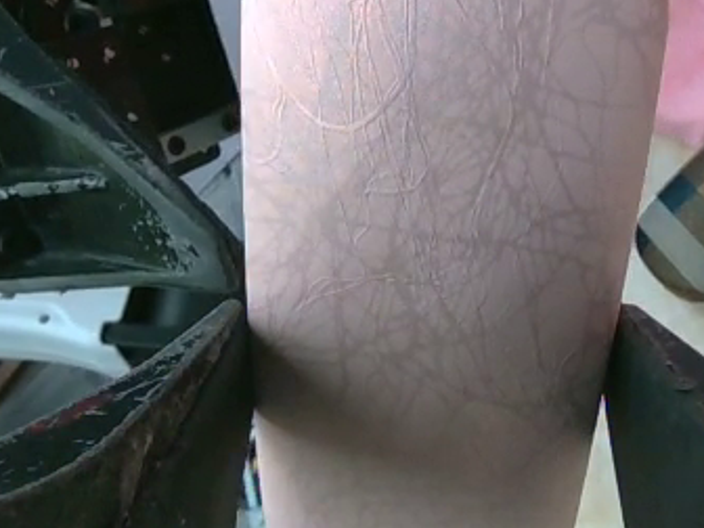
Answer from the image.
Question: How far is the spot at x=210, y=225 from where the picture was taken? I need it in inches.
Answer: I'd estimate 6.5 inches.

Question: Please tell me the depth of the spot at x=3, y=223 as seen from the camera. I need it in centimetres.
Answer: Close to 20.3 centimetres.

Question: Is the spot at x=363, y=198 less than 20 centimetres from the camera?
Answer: yes

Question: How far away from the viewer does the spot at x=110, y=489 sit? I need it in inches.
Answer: Estimated at 3.3 inches.

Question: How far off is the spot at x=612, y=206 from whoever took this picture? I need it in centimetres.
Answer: It's 11.4 centimetres away.

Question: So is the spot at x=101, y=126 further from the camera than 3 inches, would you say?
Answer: yes

